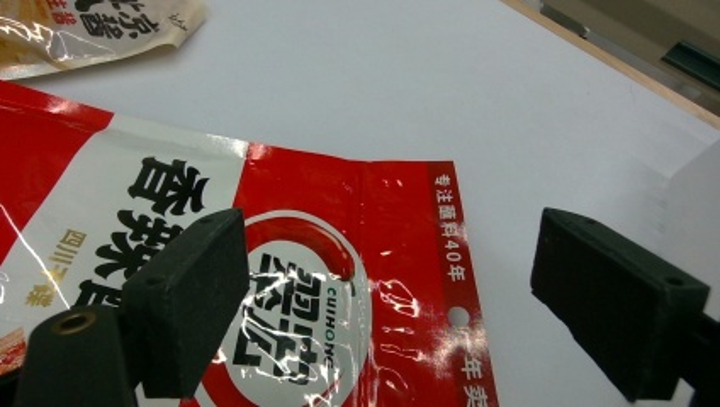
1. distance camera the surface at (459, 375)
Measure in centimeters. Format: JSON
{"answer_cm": 12.8}
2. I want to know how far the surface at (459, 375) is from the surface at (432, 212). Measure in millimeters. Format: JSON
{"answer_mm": 69}
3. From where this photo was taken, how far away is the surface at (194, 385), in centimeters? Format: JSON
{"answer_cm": 6.6}
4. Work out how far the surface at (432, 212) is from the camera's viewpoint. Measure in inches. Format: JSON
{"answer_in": 6.7}
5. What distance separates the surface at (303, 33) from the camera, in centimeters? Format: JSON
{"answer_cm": 24.2}
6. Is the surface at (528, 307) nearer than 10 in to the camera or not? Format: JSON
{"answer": true}
